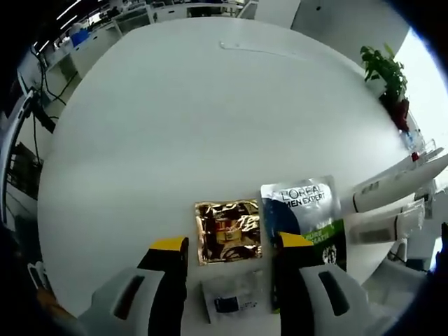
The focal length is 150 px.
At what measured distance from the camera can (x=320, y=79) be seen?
0.283 metres

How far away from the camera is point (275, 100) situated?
215 mm

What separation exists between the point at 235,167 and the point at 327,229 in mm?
140

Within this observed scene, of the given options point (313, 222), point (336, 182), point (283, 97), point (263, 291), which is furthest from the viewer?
point (283, 97)

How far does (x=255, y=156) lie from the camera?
17.1 cm

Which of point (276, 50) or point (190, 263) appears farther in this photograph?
point (276, 50)

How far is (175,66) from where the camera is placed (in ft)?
0.766

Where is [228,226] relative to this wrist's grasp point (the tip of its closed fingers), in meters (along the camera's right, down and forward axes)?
(0.004, 0.008, 0.014)

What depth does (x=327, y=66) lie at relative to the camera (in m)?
0.356

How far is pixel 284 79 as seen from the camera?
248 mm

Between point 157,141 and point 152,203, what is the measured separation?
0.076 m

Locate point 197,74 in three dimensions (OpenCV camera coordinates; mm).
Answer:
(-53, -165, 223)

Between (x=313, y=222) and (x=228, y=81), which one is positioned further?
(x=228, y=81)

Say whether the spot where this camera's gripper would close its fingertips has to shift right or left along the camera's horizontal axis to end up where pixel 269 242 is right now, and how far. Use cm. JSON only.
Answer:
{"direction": "right", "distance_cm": 4.5}

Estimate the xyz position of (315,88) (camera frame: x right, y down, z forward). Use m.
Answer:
(0.199, -0.179, 0.256)

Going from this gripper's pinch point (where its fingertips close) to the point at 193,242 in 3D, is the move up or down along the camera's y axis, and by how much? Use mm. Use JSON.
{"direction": "down", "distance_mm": 23}

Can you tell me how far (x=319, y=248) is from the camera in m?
0.131

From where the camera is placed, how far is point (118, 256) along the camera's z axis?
4.27 inches

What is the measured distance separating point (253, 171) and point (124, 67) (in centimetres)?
38.8

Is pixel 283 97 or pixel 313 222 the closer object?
pixel 313 222

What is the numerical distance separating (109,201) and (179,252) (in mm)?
121

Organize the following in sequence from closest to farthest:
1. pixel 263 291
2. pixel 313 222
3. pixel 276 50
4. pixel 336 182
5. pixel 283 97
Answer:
1. pixel 263 291
2. pixel 313 222
3. pixel 336 182
4. pixel 283 97
5. pixel 276 50

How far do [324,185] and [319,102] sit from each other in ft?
0.588

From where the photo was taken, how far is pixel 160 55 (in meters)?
0.256

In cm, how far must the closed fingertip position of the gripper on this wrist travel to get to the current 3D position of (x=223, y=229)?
1.6

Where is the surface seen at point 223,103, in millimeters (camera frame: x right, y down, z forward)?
(-5, -93, 199)

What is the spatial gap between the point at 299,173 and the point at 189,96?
0.188 m
